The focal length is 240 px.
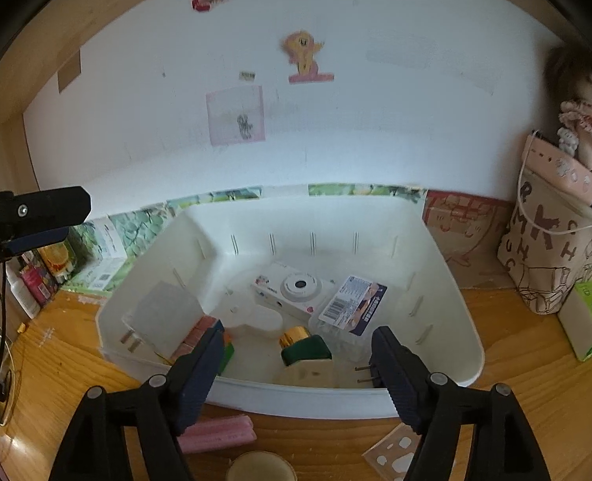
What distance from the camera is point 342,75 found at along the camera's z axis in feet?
0.732

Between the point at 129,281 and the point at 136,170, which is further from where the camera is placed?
the point at 136,170

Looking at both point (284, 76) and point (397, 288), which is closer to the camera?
point (284, 76)

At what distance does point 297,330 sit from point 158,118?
1.039 feet

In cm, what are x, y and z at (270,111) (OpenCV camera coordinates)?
(-2.9, -15.2, 25.6)

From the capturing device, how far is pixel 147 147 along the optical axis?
0.935ft

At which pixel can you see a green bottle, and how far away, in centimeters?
[305, 348], 18.1 centimeters

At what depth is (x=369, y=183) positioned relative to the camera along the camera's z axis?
290mm

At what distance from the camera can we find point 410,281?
0.260m

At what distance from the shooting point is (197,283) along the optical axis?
316 millimetres

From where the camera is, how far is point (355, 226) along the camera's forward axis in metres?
0.317

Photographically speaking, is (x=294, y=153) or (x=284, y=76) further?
(x=294, y=153)

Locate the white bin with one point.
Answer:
(441,266)

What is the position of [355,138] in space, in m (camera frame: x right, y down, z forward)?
(0.068, -0.122, 0.263)

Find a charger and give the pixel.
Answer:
(377,373)

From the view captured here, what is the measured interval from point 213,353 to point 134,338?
12.4 cm

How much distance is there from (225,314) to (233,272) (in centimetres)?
9.3

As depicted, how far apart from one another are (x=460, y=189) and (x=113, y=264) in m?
0.613

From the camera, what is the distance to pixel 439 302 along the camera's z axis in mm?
179

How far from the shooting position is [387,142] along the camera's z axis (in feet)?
0.852
